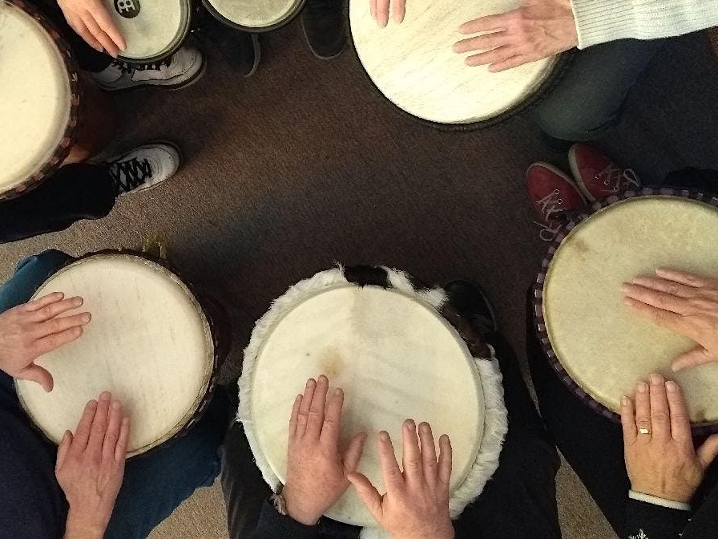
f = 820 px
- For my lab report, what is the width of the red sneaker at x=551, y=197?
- 0.09 metres
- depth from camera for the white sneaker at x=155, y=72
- 1.67 metres
